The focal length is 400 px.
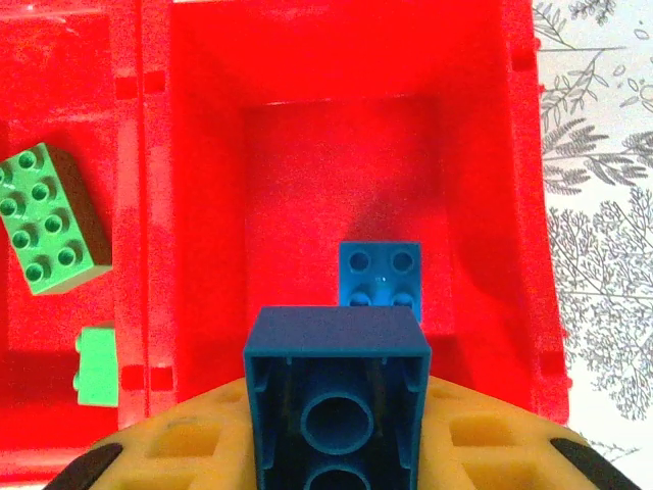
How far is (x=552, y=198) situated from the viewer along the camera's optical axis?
19.1 cm

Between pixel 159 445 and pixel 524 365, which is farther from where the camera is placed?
pixel 524 365

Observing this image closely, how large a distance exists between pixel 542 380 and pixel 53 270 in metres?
0.196

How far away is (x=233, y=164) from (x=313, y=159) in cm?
4.0

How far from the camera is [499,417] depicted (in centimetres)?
6.9

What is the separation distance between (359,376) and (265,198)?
0.133m

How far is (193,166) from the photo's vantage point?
0.133 meters

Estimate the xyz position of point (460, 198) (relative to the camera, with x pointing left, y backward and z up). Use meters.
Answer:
(-0.055, -0.168, 0.019)

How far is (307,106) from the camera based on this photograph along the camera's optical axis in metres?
0.195

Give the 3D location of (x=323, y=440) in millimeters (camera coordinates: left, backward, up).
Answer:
(1, -73, -36)

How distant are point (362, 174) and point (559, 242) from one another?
0.328 ft

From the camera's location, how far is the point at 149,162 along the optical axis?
0.393ft

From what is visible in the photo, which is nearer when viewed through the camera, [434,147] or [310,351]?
[310,351]

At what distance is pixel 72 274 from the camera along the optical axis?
0.574 feet

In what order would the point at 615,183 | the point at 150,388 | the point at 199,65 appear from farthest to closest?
the point at 615,183 → the point at 199,65 → the point at 150,388

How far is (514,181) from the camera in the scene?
0.379ft

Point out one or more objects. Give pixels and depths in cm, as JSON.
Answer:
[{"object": "blue brick", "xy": [337, 348], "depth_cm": 6.7}, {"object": "red tray", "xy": [195, 204], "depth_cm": 13.4}]

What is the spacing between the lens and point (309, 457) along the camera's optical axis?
7.6cm
